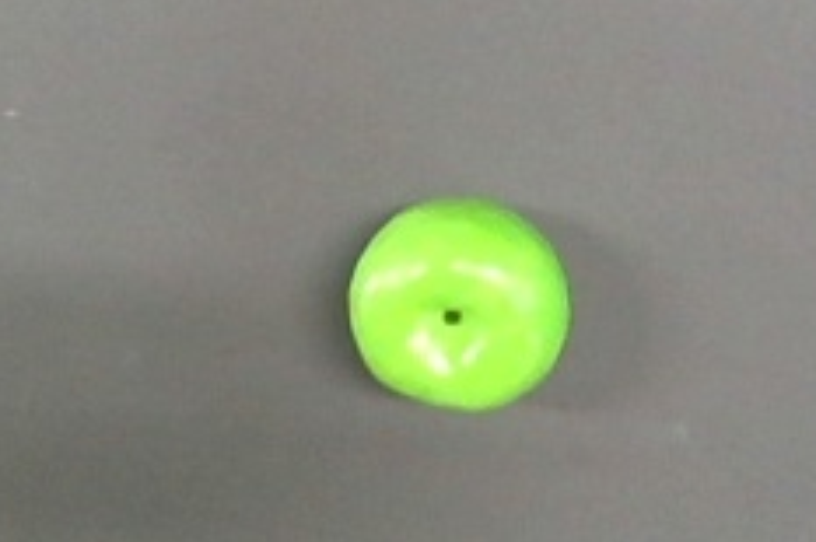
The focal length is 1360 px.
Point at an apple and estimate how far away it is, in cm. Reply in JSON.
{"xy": [457, 298], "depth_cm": 47.7}
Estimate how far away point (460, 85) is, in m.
0.528
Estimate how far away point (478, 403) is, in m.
0.493
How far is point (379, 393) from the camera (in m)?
0.548
